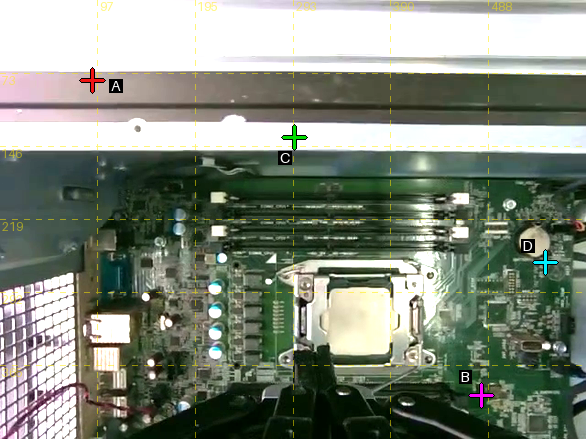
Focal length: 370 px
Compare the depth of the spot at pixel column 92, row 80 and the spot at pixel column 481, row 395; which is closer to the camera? The spot at pixel column 92, row 80, by the look of it.
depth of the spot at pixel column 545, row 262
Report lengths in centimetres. The depth is 23.7cm.
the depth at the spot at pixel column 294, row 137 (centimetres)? I'd estimate 8.6cm.
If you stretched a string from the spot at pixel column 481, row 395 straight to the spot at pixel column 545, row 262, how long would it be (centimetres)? Approximately 9.8cm.
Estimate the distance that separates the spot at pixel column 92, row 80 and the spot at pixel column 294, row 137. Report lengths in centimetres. Roughly 4.9cm.
